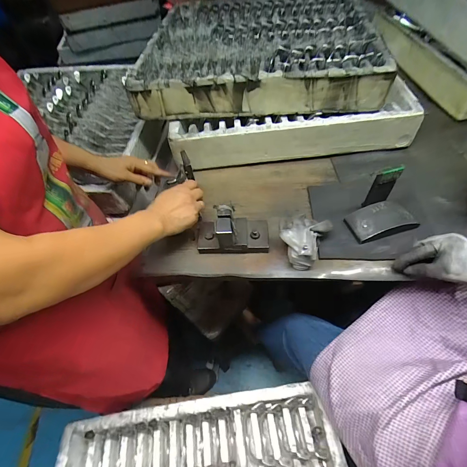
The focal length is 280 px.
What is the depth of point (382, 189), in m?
0.48
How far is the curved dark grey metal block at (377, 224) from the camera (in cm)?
50.8
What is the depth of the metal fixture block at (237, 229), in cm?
50.5
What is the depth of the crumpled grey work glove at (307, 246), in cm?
48.8
